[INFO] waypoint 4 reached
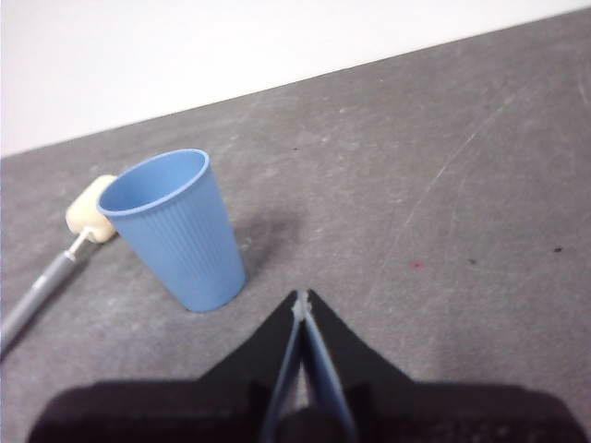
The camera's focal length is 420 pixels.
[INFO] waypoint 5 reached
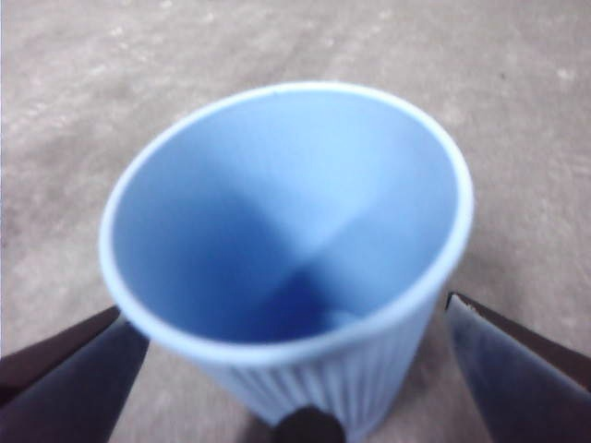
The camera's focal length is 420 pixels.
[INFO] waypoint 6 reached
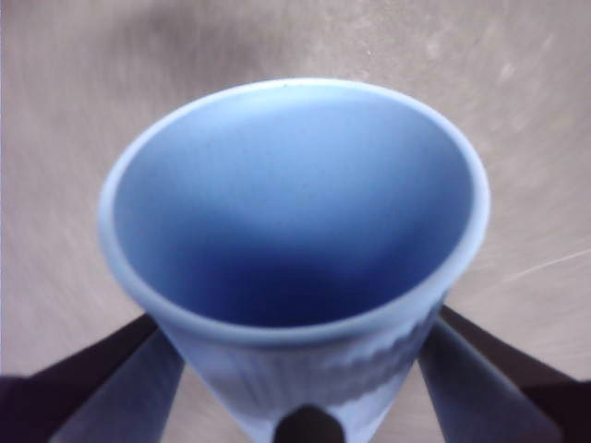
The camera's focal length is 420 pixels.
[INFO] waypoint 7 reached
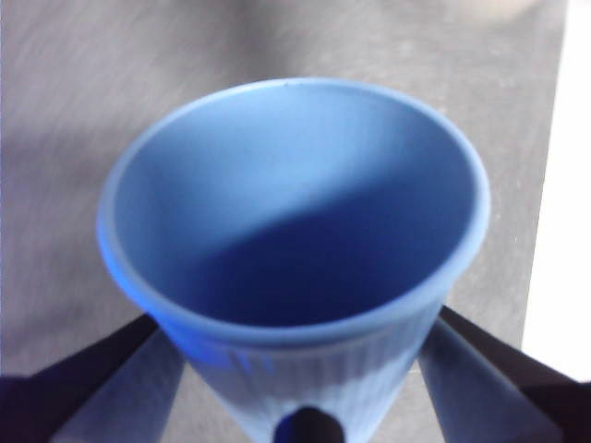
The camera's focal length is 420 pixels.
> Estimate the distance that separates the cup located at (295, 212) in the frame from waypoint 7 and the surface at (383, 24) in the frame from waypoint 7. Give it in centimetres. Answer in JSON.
{"answer_cm": 20.6}
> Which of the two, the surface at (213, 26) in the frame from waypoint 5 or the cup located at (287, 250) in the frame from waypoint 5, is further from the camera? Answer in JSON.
{"answer": "surface at (213, 26) in the frame from waypoint 5"}
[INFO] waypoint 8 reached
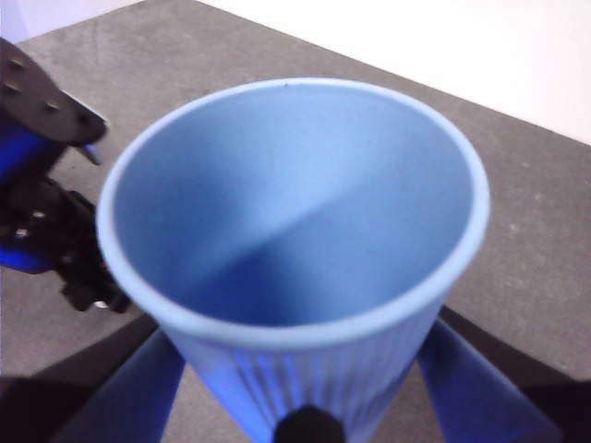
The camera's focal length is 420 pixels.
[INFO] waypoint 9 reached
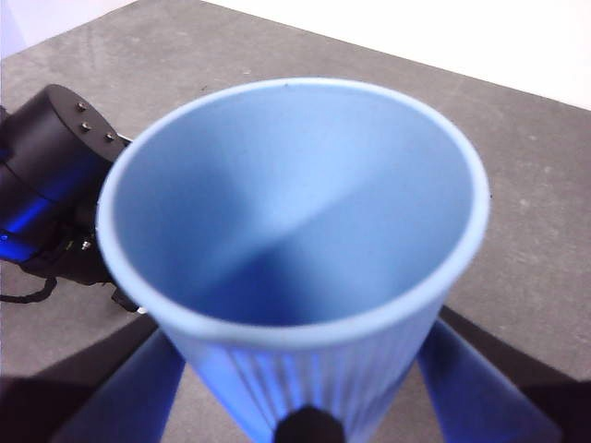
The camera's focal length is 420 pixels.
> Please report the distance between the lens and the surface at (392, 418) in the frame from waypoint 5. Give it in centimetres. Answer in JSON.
{"answer_cm": 15.8}
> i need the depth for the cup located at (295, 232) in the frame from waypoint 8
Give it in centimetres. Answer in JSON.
{"answer_cm": 13.2}
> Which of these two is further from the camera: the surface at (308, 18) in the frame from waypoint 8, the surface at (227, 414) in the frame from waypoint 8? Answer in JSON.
{"answer": "surface at (308, 18) in the frame from waypoint 8"}
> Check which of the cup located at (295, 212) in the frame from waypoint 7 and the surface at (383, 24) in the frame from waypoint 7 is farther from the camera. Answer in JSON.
{"answer": "surface at (383, 24) in the frame from waypoint 7"}
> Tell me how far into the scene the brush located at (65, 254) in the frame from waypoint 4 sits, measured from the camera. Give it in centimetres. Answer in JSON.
{"answer_cm": 42.2}
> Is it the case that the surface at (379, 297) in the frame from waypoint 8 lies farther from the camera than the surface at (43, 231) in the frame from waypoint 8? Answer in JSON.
{"answer": false}
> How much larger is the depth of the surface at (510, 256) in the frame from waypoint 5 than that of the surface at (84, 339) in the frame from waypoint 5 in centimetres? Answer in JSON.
{"answer_cm": 10.3}
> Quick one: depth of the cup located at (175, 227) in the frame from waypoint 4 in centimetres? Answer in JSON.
{"answer_cm": 27.1}
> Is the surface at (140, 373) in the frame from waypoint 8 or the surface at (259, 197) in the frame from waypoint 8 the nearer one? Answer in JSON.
{"answer": "surface at (140, 373) in the frame from waypoint 8"}
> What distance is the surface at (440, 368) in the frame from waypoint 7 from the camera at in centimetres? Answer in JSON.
{"answer_cm": 10.9}
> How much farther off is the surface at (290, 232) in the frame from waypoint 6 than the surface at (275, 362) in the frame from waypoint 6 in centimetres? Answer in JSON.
{"answer_cm": 6.8}
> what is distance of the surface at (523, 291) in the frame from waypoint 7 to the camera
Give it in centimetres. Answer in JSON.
{"answer_cm": 68.9}
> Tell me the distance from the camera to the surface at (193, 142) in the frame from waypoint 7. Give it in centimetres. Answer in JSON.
{"answer_cm": 10.1}
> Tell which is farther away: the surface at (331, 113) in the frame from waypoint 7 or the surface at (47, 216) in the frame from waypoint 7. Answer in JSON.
{"answer": "surface at (47, 216) in the frame from waypoint 7"}
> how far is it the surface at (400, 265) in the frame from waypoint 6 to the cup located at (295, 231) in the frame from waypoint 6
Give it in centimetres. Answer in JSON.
{"answer_cm": 3.5}
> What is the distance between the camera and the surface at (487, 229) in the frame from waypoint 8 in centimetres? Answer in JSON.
{"answer_cm": 51.9}
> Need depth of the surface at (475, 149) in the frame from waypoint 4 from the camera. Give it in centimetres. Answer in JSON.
{"answer_cm": 39.5}
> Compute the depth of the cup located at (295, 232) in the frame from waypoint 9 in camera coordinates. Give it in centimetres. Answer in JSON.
{"answer_cm": 13.2}
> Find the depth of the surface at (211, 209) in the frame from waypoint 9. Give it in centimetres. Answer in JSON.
{"answer_cm": 11.4}
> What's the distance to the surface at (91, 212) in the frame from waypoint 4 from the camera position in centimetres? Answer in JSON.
{"answer_cm": 44.8}
